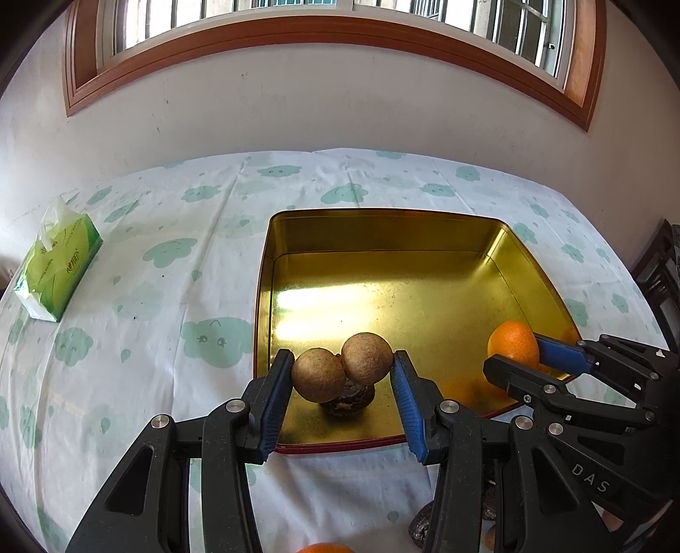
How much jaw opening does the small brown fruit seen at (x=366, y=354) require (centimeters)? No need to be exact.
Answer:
2 centimetres
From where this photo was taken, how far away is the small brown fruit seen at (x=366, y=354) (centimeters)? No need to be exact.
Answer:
11 centimetres
